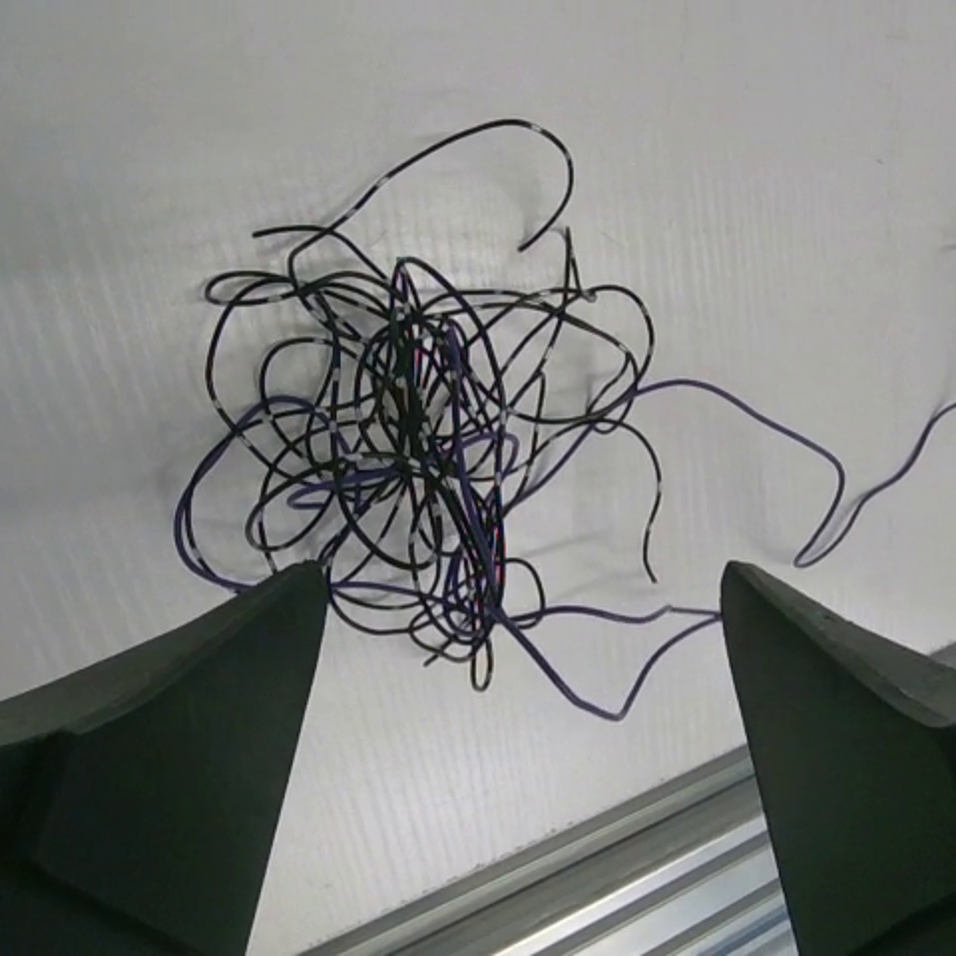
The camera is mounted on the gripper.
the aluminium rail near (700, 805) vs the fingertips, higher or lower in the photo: lower
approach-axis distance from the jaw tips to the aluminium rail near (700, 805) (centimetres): 2.9
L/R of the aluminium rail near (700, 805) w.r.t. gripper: right
